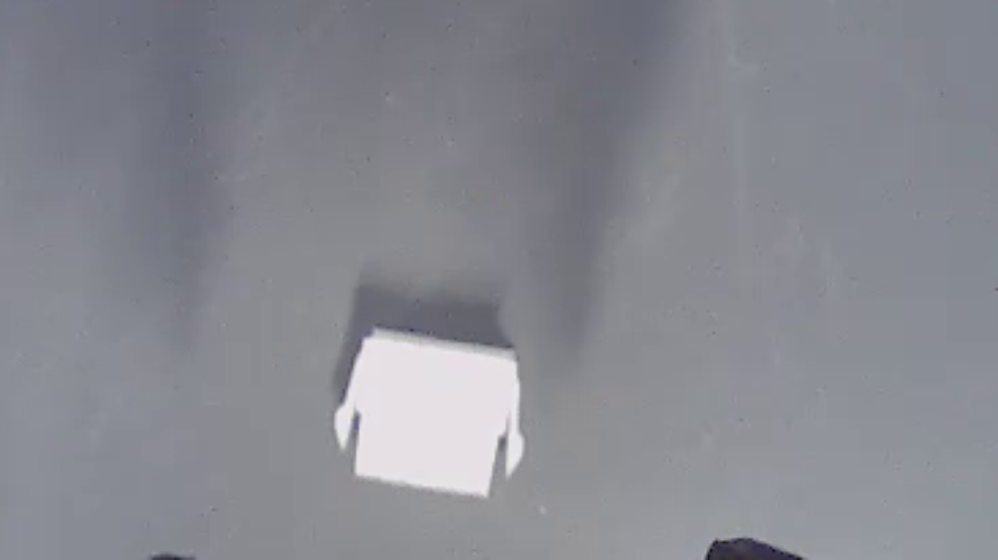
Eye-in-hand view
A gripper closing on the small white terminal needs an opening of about 1.1in.
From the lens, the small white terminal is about 4.7in away.
